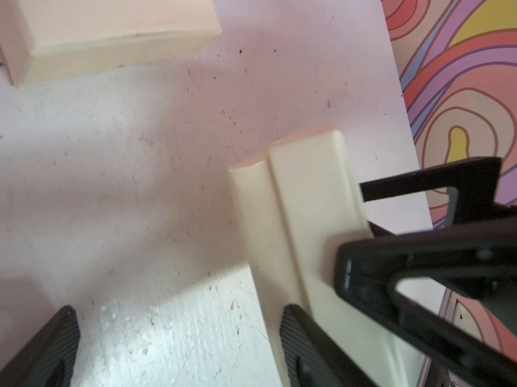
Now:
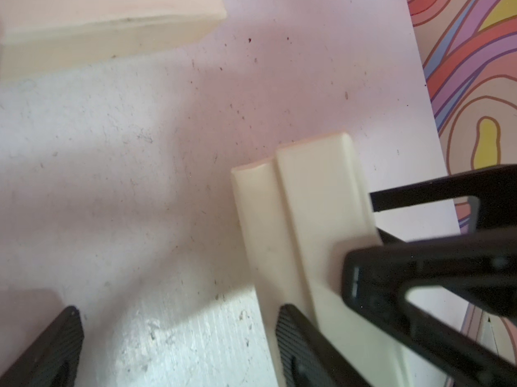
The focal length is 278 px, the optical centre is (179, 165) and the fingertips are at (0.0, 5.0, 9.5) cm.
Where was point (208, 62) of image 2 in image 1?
[202, 71]
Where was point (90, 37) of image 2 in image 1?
[104, 49]
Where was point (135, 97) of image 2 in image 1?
[138, 102]
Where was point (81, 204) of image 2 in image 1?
[89, 199]
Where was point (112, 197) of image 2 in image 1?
[116, 193]
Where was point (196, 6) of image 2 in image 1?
[195, 23]
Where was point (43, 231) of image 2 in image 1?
[55, 223]
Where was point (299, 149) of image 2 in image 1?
[291, 147]
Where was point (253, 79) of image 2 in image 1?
[243, 87]
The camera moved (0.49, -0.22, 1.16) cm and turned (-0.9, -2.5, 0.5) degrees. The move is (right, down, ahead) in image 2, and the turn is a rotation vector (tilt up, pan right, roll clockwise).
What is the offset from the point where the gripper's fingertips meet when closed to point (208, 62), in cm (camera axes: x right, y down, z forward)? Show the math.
Match in image 1: (202, 71)
Lens distortion: small
With the camera's turn undone = (202, 71) rotated by (0.9, 2.5, -0.5) degrees = (214, 65)
Parallax in x = 214 - 208 = 6 px, too small to triangulate
Estimated depth ~ 15.7 cm
Right of the camera ~ 1.6 cm
Down from the camera ~ -5.5 cm
From the fingertips = (right, down, depth) - fingertips = (1.6, -5.5, 15.7) - (0.0, 5.0, 9.5) = (1.6, -10.5, 6.2) cm
If I closed now, would that point be between the fingertips? no
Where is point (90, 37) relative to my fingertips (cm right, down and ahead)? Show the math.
Match in image 1: (104, 49)
Lens distortion: small
With the camera's turn undone = (104, 49) rotated by (0.9, 2.5, -0.5) degrees = (115, 46)
Parallax in x = 115 - 90 = 25 px
Pixels from centre = 115 - 179 = -64 px
Depth = (focal length * move right - pixels from centre * move ahead) / parallax = (278 * 0.49 - (-64) * 1.16) / 25 = (136.22 - (-74.24)) / 25 = 210.46 / 25 = 8.4 cm
Right of the camera ~ -2.7 cm
Down from the camera ~ -3.7 cm
From the fingertips = (right, down, depth) - fingertips = (-2.7, -3.7, 8.4) - (0.0, 5.0, 9.5) = (-2.7, -8.7, -1.1) cm
If I closed now, would that point be between the fingertips? no
